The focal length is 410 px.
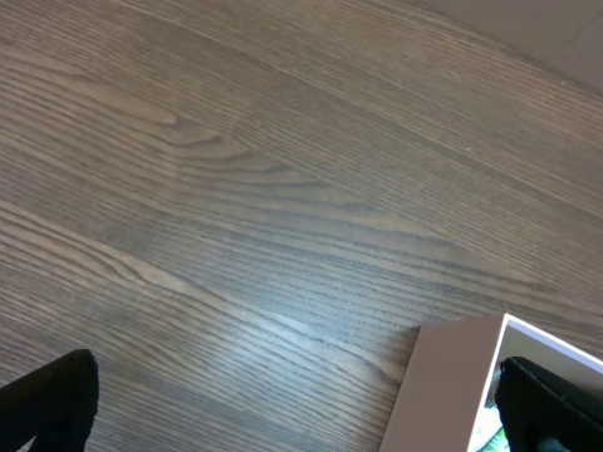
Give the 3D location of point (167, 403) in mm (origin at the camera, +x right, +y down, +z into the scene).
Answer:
(-92, 122, 278)

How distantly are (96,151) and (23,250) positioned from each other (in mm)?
90

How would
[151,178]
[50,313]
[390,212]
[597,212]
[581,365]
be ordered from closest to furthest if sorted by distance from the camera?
[581,365], [50,313], [151,178], [390,212], [597,212]

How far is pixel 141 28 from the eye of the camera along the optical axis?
0.362 metres

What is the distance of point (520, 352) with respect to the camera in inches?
10.38

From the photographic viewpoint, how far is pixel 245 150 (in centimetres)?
34.8

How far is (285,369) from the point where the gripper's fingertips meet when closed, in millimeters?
219

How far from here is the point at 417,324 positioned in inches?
13.18

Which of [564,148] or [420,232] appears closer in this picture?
[420,232]

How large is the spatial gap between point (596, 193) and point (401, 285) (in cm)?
25.0

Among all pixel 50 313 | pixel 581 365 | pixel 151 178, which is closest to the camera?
pixel 581 365

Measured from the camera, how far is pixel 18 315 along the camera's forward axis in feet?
0.899

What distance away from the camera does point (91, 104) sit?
330mm

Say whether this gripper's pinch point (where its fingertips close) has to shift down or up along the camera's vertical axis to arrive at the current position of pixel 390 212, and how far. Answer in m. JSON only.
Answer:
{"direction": "up", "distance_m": 0.046}

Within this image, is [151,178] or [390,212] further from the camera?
[390,212]

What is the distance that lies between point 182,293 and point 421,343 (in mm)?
187

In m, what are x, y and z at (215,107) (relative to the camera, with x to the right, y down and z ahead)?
(-0.075, -0.103, 0.354)

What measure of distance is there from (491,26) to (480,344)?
359 mm

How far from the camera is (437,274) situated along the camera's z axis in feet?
1.156

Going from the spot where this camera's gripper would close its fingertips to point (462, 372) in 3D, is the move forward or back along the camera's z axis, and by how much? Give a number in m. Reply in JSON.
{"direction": "forward", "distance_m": 0.154}

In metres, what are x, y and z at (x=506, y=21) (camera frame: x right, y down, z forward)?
(0.217, -0.216, 0.428)

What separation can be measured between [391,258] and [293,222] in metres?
0.089

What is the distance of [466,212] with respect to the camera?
0.378 meters

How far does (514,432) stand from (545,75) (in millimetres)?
483

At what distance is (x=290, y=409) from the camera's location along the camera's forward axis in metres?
0.294

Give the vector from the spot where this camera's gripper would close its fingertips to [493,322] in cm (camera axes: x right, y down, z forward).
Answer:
(11.8, 2.5, 15.2)

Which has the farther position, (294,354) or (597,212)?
(597,212)
